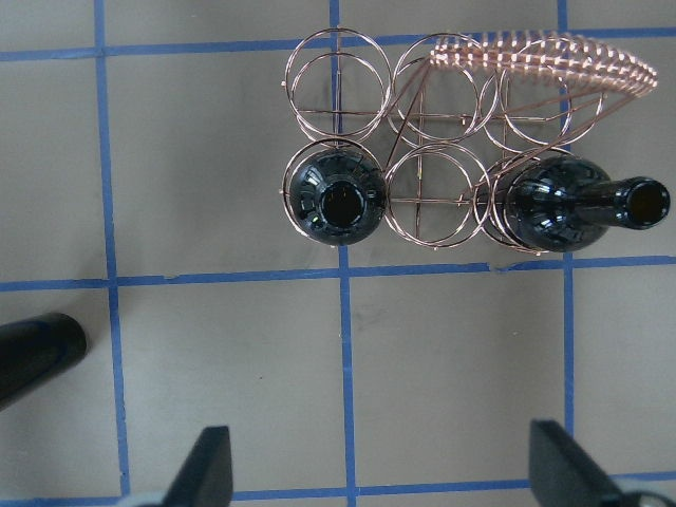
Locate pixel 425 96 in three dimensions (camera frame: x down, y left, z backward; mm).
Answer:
(-161, -87, -504)

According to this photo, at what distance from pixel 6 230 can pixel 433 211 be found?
17.51 inches

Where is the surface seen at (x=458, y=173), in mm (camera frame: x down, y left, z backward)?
(-83, -123, -509)

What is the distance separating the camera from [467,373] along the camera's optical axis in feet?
1.71

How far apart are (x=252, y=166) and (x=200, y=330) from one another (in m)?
0.18

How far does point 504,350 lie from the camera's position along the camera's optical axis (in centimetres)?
52.2

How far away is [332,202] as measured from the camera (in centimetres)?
25.8

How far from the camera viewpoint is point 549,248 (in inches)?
14.39

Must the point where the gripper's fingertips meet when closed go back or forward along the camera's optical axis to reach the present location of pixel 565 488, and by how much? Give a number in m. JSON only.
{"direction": "back", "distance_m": 0.039}

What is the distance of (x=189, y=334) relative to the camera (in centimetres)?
51.7

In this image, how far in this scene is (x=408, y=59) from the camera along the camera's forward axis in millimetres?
502

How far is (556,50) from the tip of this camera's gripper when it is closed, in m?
0.16

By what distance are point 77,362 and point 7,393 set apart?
11.6 cm

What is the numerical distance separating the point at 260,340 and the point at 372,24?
0.35m

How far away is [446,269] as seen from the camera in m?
0.52

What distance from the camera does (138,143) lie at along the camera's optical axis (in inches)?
19.89

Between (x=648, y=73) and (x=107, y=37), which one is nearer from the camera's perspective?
(x=648, y=73)

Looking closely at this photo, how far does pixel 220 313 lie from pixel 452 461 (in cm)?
29.5

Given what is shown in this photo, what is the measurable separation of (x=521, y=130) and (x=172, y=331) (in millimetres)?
419

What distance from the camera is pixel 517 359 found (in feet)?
1.71

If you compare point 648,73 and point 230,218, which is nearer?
point 648,73

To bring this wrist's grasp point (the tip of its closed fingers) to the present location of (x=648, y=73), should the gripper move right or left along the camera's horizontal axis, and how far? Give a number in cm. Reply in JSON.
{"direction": "right", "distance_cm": 11.3}

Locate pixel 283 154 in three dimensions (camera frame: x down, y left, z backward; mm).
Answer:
(-102, 58, -508)

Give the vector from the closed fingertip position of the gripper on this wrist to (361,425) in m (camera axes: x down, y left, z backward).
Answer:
(0.125, -0.011, -0.364)

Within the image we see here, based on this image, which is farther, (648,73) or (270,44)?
(270,44)
